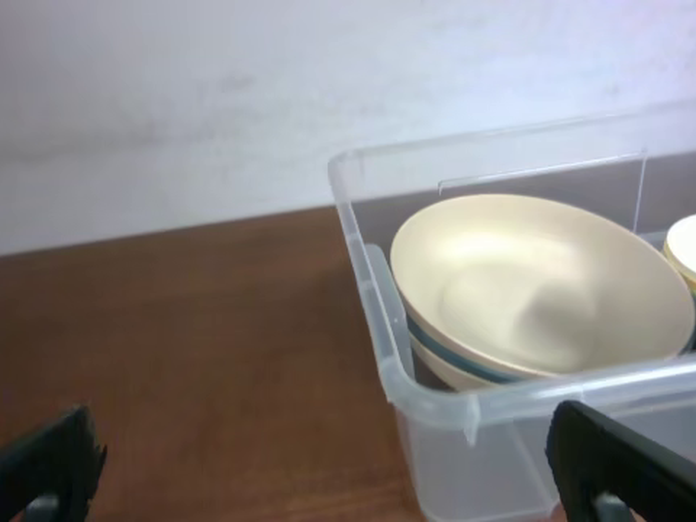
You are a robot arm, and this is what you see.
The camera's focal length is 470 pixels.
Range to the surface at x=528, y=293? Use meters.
0.394 meters
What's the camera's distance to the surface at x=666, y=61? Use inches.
22.6 inches
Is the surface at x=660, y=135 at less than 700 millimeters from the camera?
yes
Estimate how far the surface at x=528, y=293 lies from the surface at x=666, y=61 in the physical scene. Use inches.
15.6 inches
